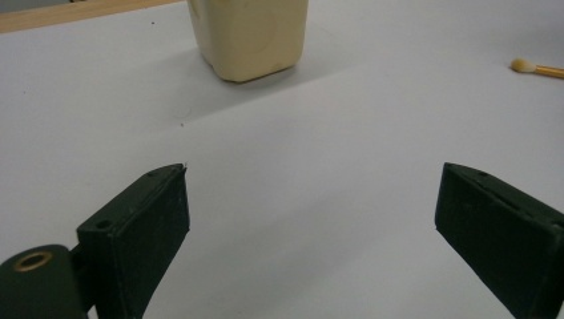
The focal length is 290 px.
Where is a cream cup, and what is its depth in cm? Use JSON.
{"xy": [249, 36], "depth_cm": 21.5}
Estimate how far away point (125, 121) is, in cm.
22.1
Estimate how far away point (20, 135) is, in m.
0.210
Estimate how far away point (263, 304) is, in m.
0.147
